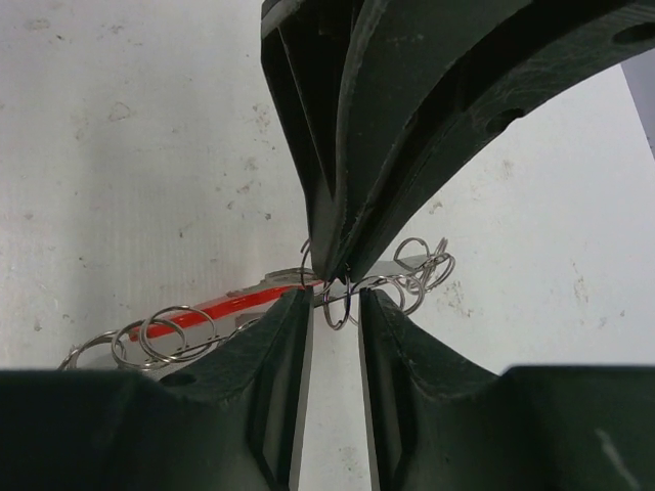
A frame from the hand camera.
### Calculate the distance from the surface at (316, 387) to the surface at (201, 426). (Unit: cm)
About 20.2 cm.

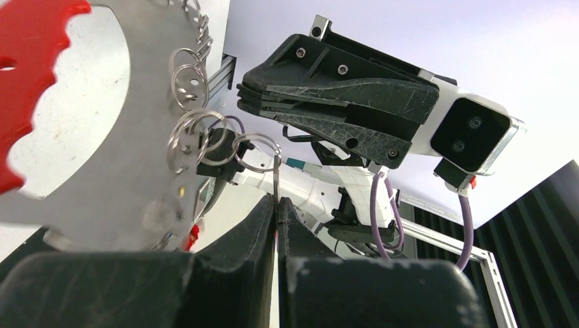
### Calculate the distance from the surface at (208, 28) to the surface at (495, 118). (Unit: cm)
About 50.5 cm.

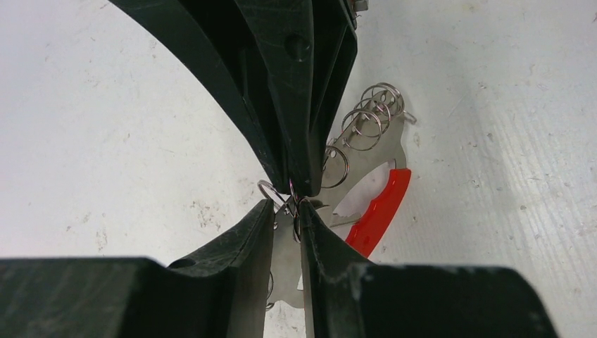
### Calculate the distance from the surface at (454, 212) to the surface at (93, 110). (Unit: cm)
About 37.5 cm.

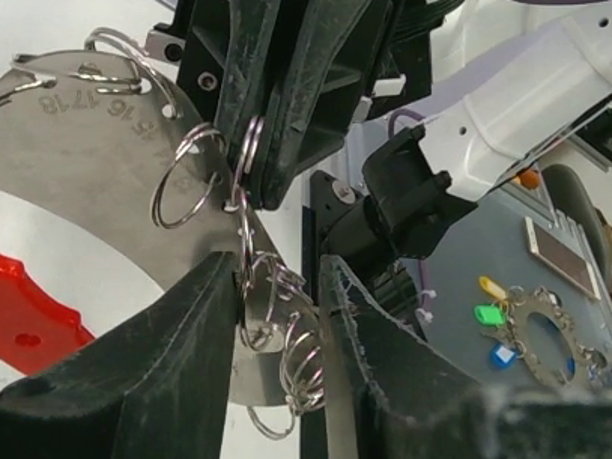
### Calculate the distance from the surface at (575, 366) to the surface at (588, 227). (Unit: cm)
About 37.0 cm.

